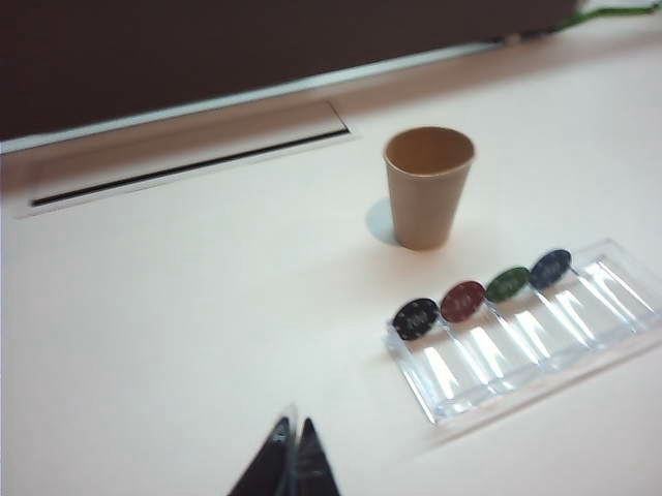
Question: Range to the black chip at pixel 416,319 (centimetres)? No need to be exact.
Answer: 35cm

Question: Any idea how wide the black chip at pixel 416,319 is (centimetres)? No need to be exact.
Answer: 4cm

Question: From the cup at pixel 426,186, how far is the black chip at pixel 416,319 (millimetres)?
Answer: 104mm

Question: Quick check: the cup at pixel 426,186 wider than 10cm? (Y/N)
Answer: N

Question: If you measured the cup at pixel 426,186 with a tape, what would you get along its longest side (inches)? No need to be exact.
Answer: 4in

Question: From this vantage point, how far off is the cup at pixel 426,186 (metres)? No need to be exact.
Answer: 0.37m

